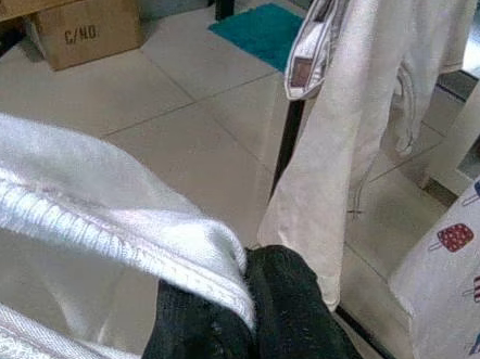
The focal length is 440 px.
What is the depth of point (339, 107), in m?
0.329
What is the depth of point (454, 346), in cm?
55.9
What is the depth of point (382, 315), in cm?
89.6
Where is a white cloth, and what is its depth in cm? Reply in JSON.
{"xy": [398, 17], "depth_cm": 33.6}
